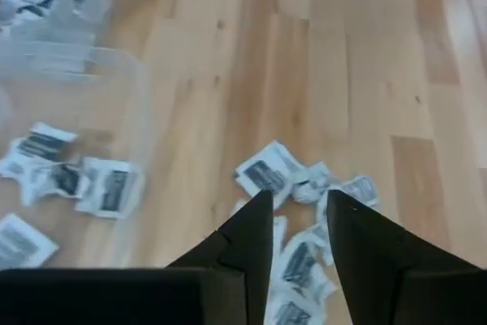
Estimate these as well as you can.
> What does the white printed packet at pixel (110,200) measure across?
Just about 40 millimeters.
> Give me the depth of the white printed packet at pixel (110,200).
258 millimeters.
